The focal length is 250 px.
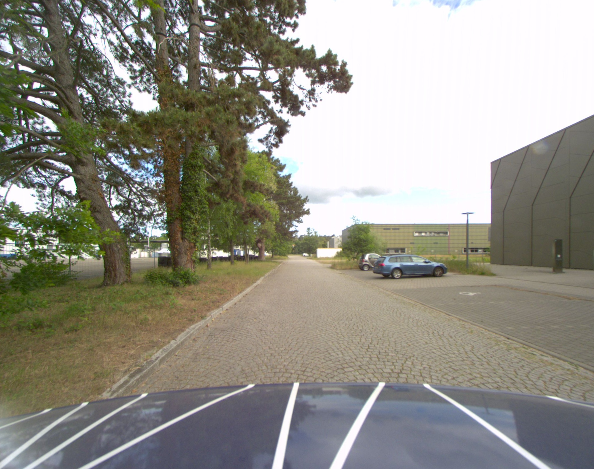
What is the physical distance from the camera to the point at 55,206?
1128cm

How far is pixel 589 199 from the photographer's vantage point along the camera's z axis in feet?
54.6

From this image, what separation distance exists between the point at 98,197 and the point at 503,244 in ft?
96.5

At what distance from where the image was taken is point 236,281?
12379mm

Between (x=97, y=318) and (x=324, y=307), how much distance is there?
224 inches

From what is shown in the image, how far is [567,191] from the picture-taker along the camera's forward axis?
18.0m

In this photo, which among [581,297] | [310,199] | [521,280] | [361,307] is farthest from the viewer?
[310,199]

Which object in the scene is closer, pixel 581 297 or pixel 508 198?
pixel 581 297

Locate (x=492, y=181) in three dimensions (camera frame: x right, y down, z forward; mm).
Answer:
(18655, -4970, 24652)

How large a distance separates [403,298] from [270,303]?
5.23m

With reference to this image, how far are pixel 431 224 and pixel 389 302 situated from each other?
3148 inches

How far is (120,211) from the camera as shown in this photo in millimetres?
13474

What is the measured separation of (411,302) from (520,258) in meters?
19.2

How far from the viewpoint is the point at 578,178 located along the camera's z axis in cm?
1743

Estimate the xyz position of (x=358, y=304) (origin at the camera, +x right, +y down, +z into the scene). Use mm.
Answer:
(2034, 2326, 8231)

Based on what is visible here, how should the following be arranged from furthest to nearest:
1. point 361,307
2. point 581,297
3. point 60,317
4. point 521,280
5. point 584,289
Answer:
point 521,280 > point 584,289 > point 581,297 > point 361,307 > point 60,317

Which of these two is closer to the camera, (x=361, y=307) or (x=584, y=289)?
(x=361, y=307)

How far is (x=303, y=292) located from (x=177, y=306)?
538 centimetres

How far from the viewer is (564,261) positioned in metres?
17.9

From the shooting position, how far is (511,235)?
73.8ft

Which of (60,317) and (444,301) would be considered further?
(444,301)

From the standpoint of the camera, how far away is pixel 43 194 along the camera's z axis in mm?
12491

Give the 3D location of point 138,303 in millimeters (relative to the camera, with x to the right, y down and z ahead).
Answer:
(-4096, 1793, 6427)
